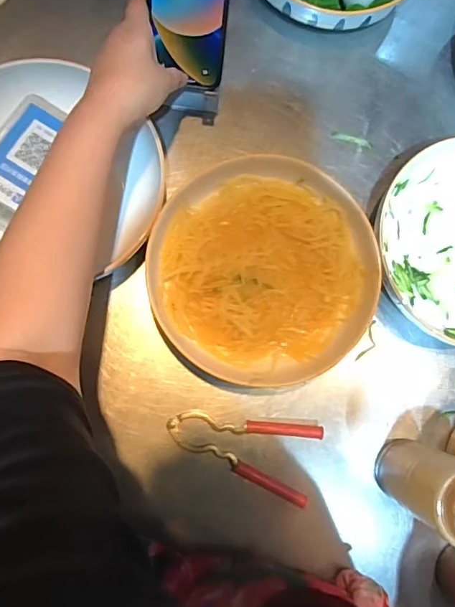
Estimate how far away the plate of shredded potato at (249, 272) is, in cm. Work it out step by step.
Edge pixels: (144, 272), (381, 272)
Real size ≈ 24.4 cm
Apparent size = 381 - 144 = 237 px
Focal length ≈ 480 px
Depth = focal length × real size / apparent size = 480 × 24.4 / 237 = 49.4 cm
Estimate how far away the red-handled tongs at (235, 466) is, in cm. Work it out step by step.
Edge pixels: (167, 421), (306, 505)
Real size ≈ 16.8 cm
Apparent size = √((306 - 167)² + (505 - 421)²) = 162 px
Depth = focal length × real size / apparent size = 480 × 16.8 / 162 = 49.8 cm
